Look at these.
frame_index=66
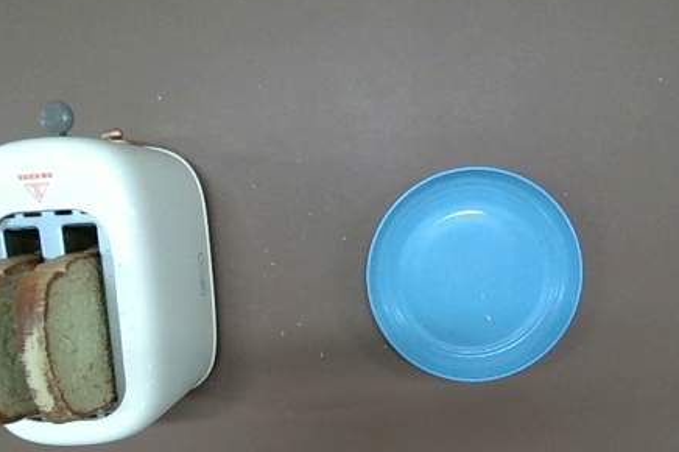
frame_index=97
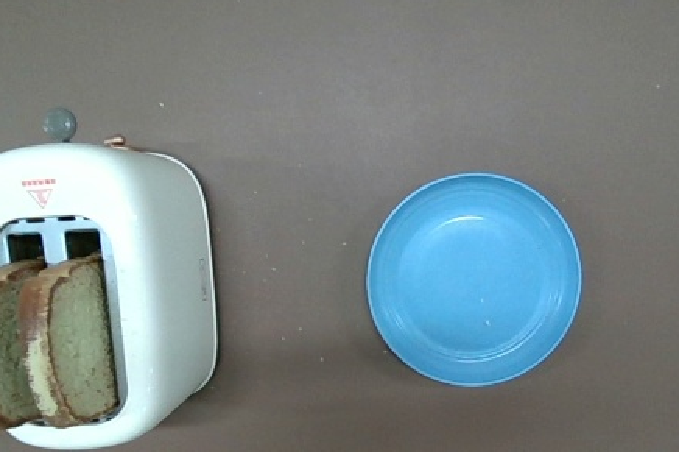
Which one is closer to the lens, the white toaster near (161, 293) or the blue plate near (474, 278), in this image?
white toaster

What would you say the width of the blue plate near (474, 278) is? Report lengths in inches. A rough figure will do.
8

